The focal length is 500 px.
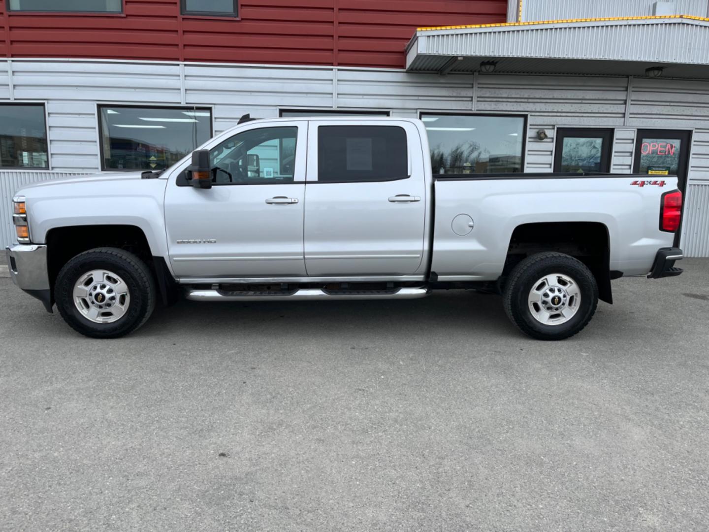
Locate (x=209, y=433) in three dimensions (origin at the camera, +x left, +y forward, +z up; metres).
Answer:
(0.88, 3.06, -1.02)

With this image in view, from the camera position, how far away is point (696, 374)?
4055mm

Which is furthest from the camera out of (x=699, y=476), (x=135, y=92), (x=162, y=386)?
(x=135, y=92)

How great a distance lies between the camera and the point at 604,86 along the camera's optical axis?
895 cm

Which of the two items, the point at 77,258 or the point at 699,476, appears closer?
the point at 699,476

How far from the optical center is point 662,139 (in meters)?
9.31

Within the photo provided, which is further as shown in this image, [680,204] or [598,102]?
[598,102]

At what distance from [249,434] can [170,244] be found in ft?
7.34

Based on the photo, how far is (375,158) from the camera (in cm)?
473

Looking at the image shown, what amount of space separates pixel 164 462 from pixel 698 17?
9.13m

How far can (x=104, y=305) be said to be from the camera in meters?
4.66

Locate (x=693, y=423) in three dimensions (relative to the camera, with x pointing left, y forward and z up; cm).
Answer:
(-219, 324, -102)

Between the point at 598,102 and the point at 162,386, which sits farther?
the point at 598,102

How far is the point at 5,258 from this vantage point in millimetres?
8359

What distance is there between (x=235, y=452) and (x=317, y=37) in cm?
764

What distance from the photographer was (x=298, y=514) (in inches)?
92.4

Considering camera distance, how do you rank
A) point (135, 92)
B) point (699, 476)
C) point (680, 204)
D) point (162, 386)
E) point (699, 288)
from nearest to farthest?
point (699, 476), point (162, 386), point (680, 204), point (699, 288), point (135, 92)

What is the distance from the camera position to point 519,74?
884cm

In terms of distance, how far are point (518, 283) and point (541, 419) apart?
167 cm

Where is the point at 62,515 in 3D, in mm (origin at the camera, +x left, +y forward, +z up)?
(1335, 2295, -1141)

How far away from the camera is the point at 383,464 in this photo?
9.00ft

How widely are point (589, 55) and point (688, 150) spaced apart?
3.40 m

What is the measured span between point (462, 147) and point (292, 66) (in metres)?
3.31
